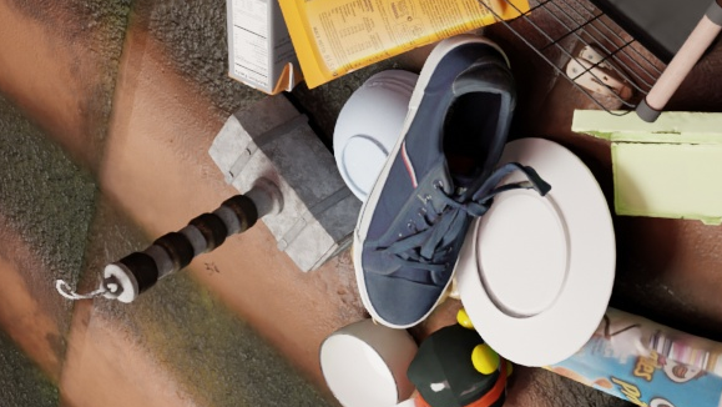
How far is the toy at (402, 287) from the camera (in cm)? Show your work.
Edges: (353, 261), (457, 261)
Physical size ~ 10.6 cm
Apparent size = 457 - 353 = 104 px
Focal length ~ 1140 px
Distance from the camera = focal length * physical size / apparent size = 1140 * 10.6 / 104 = 116.2 cm
